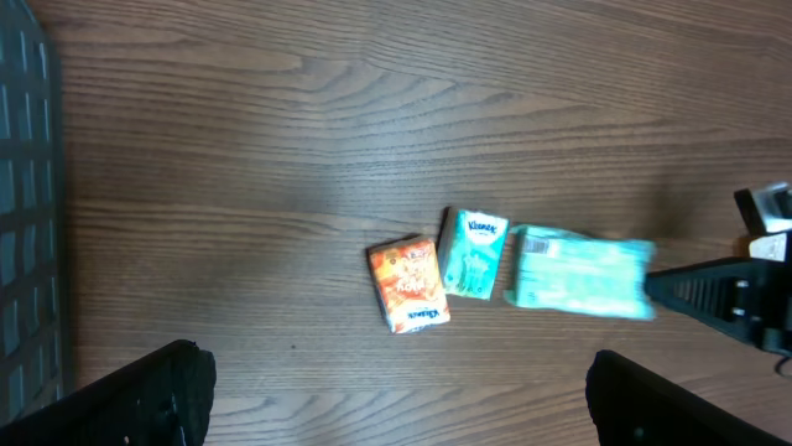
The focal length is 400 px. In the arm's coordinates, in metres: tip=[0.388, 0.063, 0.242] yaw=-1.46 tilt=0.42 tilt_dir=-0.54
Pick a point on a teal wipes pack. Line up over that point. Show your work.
Teal wipes pack: pixel (578, 273)
Spot straight below the gripper: (319, 227)
Error right in the image ≈ 0.231 m
Error up in the image ≈ -0.045 m
Image right, in the arm's axes = (cos(yaw), sin(yaw)) = (cos(-1.46), sin(-1.46)) = (0.111, -0.994)
Image up, in the arm's axes = (-sin(yaw), cos(yaw)) = (0.994, 0.111)
Move = error right × image right + error up × image up = 0.231 × (0.111, -0.994) + (-0.045) × (0.994, 0.111) = (-0.019, -0.235) m
New position = tip + move = (0.388, 0.063) + (-0.019, -0.235) = (0.369, -0.172) m
Length of the move = √((-0.019)² + (-0.235)²) = 0.236 m
Lined up before the move (within 0.02 m)? 0.236 ≥ 0.02, so no
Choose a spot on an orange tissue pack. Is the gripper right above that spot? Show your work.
Orange tissue pack: pixel (405, 271)
Spot straight below the gripper: (319, 227)
Error right in the image ≈ 0.066 m
Error up in the image ≈ -0.034 m
Image right, in the arm's axes = (cos(yaw), sin(yaw)) = (cos(-1.46), sin(-1.46)) = (0.111, -0.994)
Image up, in the arm's axes = (-sin(yaw), cos(yaw)) = (0.994, 0.111)
Move = error right × image right + error up × image up = 0.066 × (0.111, -0.994) + (-0.034) × (0.994, 0.111) = (-0.026, -0.069) m
New position = tip + move = (0.388, 0.063) + (-0.026, -0.069) = (0.362, -0.006) m
Length of the move = √((-0.026)² + (-0.069)²) = 0.074 m
Lined up (within 0.02 m)? 0.074 ≥ 0.02, so no
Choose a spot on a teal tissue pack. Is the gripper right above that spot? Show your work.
Teal tissue pack: pixel (474, 236)
Spot straight below the gripper: (319, 227)
Error right in the image ≈ 0.125 m
Error up in the image ≈ -0.007 m
Image right, in the arm's axes = (cos(yaw), sin(yaw)) = (cos(-1.46), sin(-1.46)) = (0.111, -0.994)
Image up, in the arm's axes = (-sin(yaw), cos(yaw)) = (0.994, 0.111)
Move = error right × image right + error up × image up = 0.125 × (0.111, -0.994) + (-0.007) × (0.994, 0.111) = (0.007, -0.125) m
New position = tip + move = (0.388, 0.063) + (0.007, -0.125) = (0.395, -0.062) m
Length of the move = √(0.007² + (-0.125)²) = 0.125 m
Lined up (within 0.02 m)? 0.125 ≥ 0.02, so no
